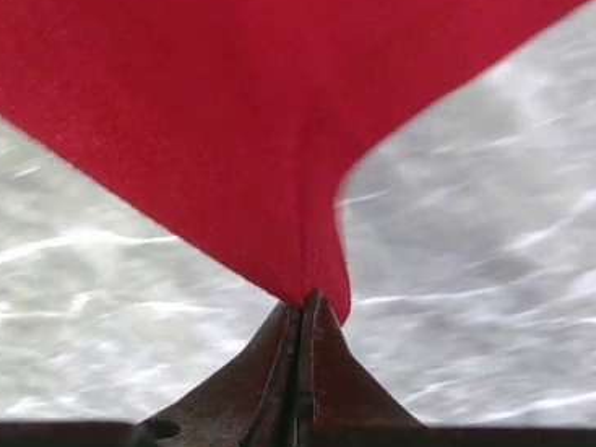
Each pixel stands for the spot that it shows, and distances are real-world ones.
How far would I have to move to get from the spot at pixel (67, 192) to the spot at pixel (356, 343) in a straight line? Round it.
5 in.

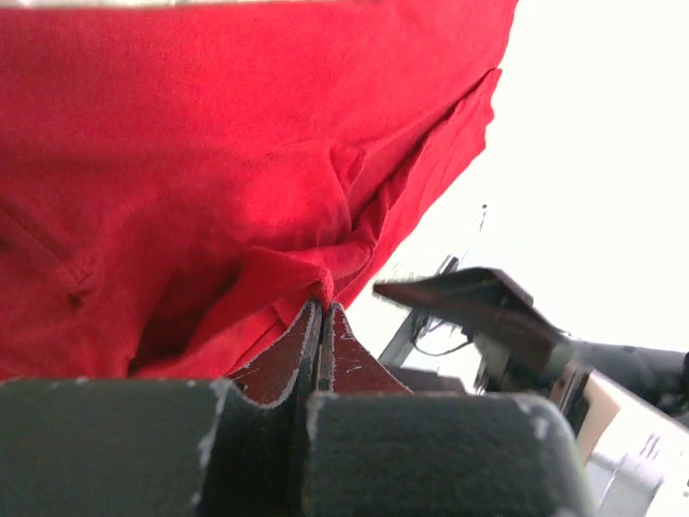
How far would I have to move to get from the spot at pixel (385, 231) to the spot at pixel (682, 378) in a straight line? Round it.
10 in.

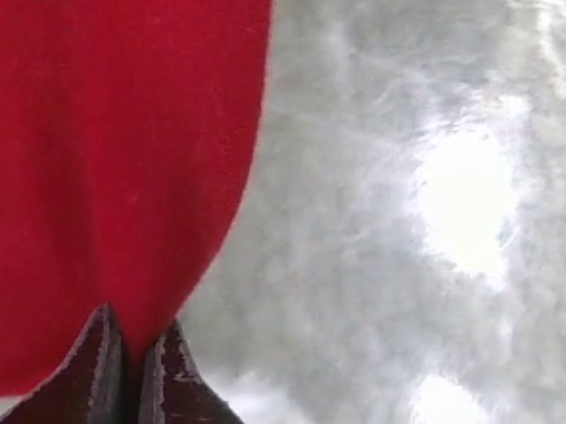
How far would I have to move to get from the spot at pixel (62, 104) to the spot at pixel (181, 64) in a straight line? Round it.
1 in.

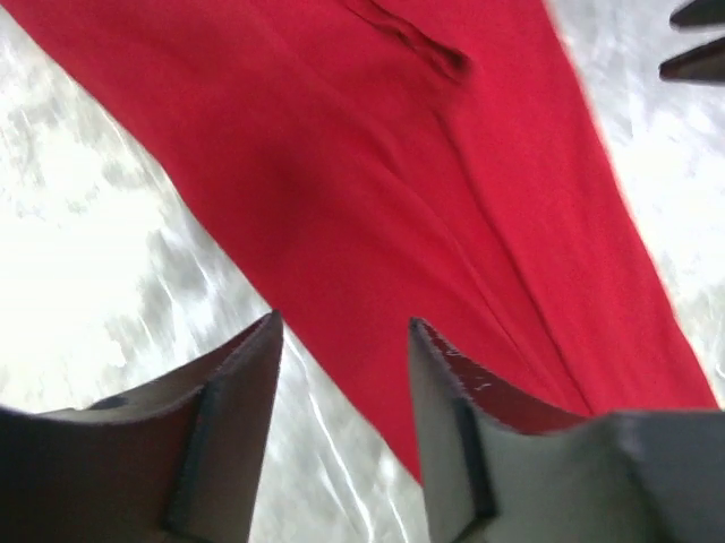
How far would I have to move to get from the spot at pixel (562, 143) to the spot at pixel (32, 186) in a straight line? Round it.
12 in.

